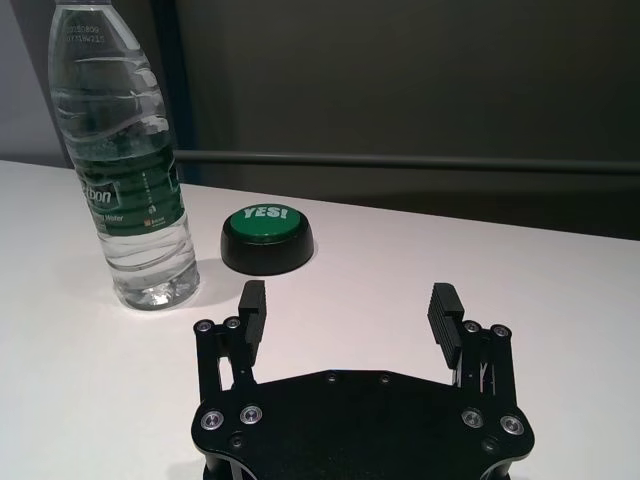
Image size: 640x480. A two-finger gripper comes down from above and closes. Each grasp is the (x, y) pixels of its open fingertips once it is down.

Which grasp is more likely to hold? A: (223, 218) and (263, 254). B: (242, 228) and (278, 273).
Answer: B

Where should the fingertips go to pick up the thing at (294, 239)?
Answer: [[217, 251], [316, 242]]

